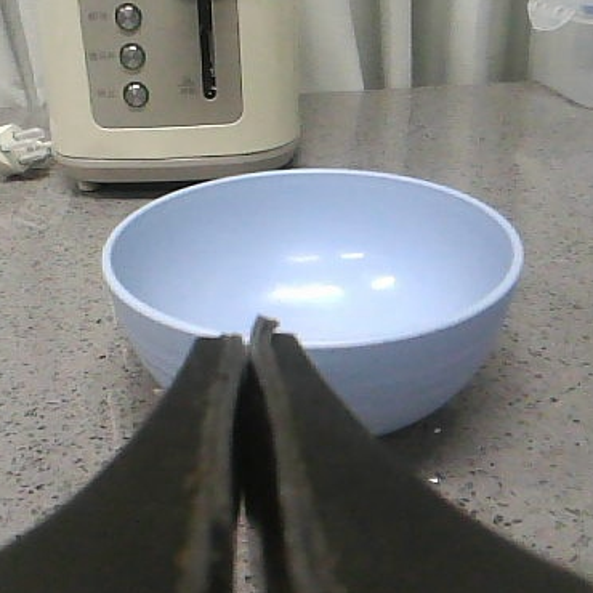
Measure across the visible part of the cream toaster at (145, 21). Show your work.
Actual span ≈ 13.9 cm
Edge pixels: (38, 23), (294, 19)
Apparent span = √((294 - 38)² + (23 - 19)²) = 256 px
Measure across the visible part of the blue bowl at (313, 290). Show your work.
Actual span ≈ 12.6 cm
Edge pixels: (108, 240), (497, 329)
Apparent span = √((497 - 108)² + (329 - 240)²) = 399 px
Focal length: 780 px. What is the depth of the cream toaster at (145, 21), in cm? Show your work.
Distance from the camera = focal length × actual span / apparent span = 780 × 13.9 / 256 = 42.4 cm
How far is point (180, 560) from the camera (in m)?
0.061
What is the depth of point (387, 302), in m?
0.301
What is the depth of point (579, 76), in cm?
58.9
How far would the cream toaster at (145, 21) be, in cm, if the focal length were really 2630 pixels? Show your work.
Distance from the camera = focal length × actual span / apparent span = 2630 × 13.9 / 256 = 142.8 cm
